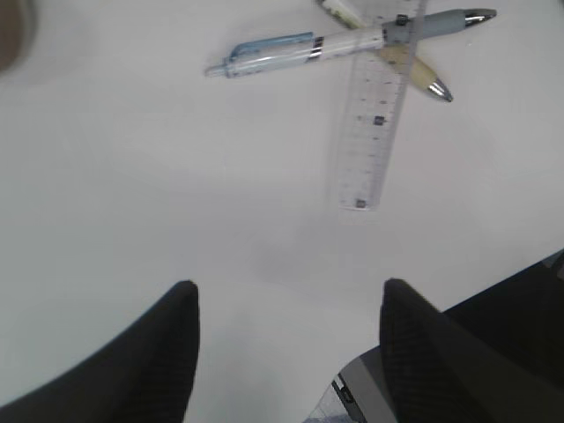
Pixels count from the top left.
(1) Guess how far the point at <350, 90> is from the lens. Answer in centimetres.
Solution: 24.3 centimetres
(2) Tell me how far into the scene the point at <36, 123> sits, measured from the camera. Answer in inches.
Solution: 9.4 inches
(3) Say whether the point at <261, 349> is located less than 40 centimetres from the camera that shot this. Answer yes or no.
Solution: yes
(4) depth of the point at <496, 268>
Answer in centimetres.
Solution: 26.8 centimetres
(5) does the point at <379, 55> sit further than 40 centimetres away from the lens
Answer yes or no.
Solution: no
